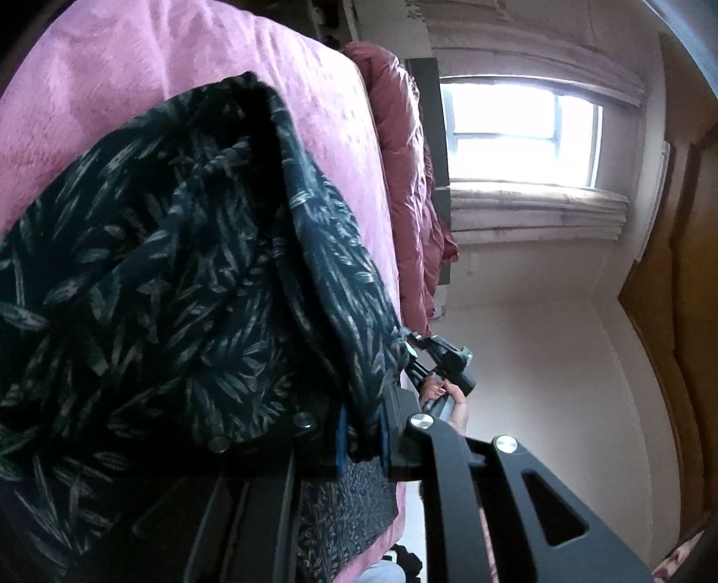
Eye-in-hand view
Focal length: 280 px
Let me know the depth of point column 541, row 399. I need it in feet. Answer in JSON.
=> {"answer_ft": 7.4}
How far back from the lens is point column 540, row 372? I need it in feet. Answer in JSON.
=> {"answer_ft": 8.0}
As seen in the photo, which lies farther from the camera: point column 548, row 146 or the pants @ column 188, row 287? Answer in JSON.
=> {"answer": "point column 548, row 146"}
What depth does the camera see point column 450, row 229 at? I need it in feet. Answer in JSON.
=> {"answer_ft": 7.0}
